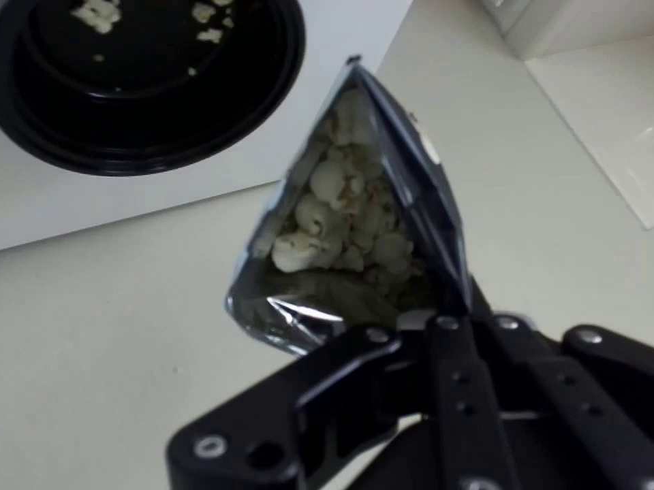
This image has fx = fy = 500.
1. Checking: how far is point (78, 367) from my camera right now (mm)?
471 mm
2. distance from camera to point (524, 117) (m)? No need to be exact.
0.82 m
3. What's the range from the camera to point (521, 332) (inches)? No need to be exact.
5 in
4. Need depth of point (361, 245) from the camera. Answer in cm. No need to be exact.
16 cm
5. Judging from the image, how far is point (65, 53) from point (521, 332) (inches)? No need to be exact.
12 in
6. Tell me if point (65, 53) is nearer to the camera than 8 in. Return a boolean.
false
